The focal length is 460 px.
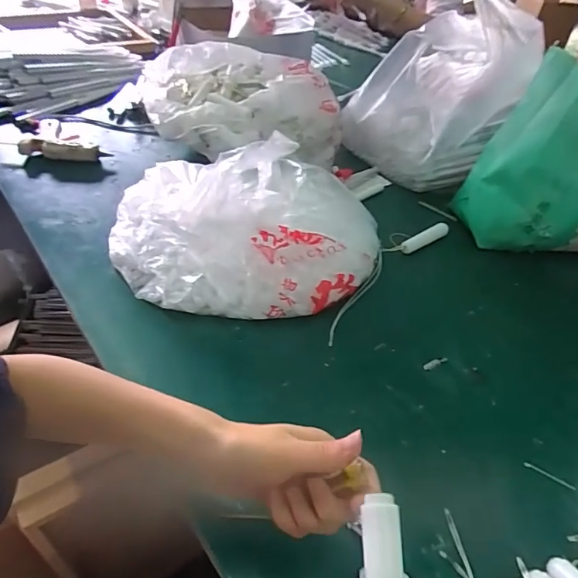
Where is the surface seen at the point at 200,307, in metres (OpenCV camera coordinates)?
(-0.102, 0.022, 0.528)

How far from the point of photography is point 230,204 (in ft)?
1.829

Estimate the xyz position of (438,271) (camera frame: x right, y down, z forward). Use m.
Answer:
(0.205, -0.022, 0.633)

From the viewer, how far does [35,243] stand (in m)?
0.599

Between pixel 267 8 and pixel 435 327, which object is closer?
pixel 435 327

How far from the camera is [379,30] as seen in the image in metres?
1.513

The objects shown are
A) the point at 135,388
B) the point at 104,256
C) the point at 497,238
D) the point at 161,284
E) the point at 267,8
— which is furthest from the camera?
the point at 267,8

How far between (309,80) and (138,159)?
0.317m

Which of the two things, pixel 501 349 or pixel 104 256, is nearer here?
pixel 501 349

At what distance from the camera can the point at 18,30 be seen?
1.149 m

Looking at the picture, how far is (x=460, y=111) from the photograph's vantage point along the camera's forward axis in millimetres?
739

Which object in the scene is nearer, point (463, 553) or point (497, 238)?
point (463, 553)

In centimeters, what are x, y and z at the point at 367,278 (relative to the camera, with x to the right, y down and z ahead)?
(9.9, -1.3, 58.9)

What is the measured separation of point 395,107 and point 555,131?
0.292 m

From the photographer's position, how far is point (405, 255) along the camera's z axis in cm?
65.5

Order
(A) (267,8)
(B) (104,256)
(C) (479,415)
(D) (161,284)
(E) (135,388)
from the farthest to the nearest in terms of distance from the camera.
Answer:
(A) (267,8) > (B) (104,256) > (D) (161,284) > (C) (479,415) > (E) (135,388)

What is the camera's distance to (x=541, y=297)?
0.611 metres

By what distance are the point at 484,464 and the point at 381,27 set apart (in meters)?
1.482

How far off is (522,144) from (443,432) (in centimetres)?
39.9

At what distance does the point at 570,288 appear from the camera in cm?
63.0

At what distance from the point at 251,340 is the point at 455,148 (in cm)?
50.2

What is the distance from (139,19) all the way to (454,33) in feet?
3.155

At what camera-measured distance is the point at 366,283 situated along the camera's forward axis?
1.924 ft
